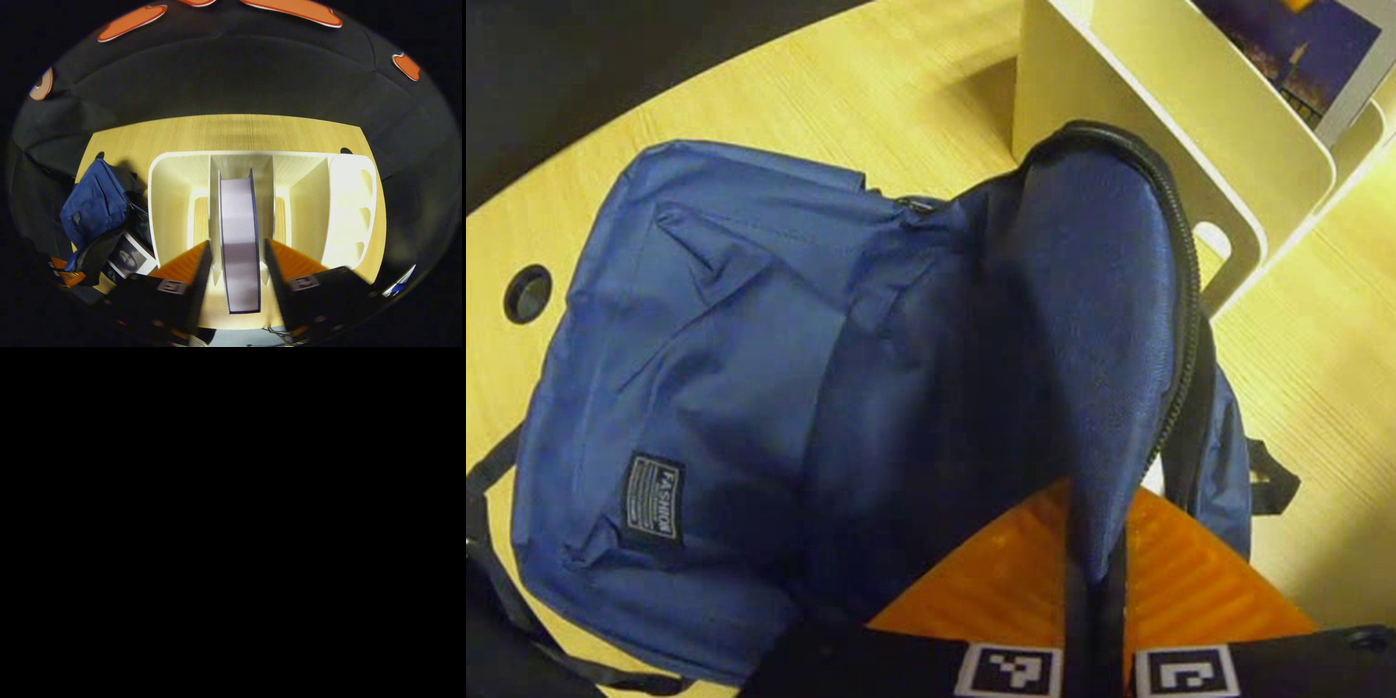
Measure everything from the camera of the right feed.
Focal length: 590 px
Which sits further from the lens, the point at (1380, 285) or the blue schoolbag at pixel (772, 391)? point at (1380, 285)
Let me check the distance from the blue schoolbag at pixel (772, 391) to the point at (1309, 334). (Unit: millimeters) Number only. 372
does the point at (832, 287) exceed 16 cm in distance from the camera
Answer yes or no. yes
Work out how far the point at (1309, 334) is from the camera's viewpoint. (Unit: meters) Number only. 0.369
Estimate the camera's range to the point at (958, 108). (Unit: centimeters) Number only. 45.7
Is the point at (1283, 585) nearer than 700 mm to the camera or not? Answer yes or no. yes
